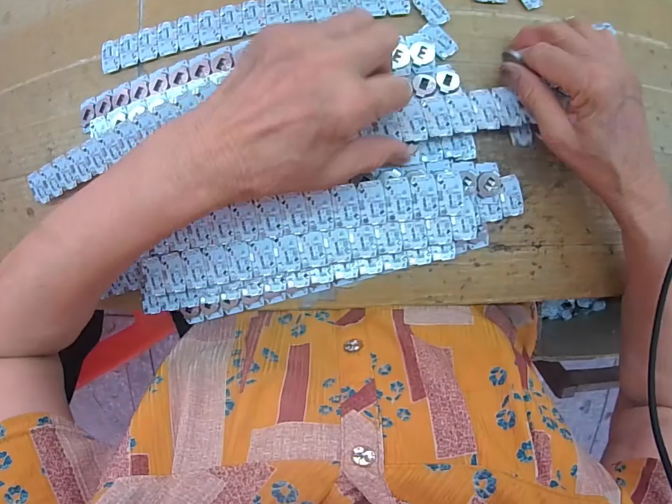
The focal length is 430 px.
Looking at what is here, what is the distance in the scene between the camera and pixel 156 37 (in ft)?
0.941

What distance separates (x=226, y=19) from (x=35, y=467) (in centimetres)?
33.4

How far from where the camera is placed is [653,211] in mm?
218

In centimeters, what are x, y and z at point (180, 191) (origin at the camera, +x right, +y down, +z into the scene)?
(-7.9, -3.2, 20.7)

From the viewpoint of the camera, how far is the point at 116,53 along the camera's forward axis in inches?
11.38

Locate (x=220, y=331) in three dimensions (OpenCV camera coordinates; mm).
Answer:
(-90, 63, 321)

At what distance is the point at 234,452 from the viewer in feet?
0.688

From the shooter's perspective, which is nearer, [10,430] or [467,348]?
[10,430]

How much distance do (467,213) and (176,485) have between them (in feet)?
0.829

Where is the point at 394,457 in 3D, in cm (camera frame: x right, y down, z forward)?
(3.2, 10.8, 20.5)

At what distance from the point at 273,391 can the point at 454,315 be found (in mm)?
143

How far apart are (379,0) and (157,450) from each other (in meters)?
0.336

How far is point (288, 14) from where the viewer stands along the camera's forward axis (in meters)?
0.282

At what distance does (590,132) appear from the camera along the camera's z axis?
0.211 metres

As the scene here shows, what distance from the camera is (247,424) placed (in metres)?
0.226

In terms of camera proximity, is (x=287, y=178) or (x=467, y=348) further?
(x=467, y=348)

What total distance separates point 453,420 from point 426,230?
130 mm

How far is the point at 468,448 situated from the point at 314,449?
8.2 cm

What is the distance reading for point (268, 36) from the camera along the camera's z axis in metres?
0.200

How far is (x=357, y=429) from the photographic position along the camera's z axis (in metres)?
0.220
